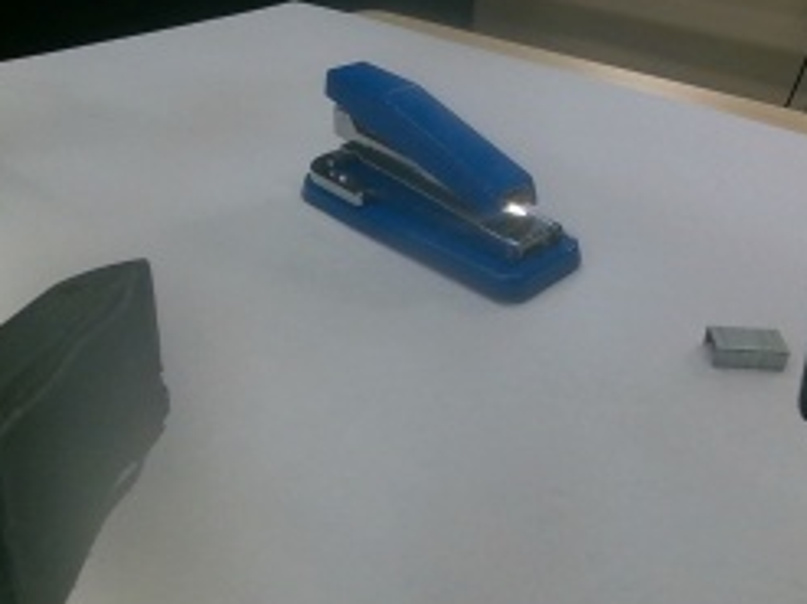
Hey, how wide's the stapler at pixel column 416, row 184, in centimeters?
Approx. 5.6 centimeters.

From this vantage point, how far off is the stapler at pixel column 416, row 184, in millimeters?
Approx. 305 millimeters.

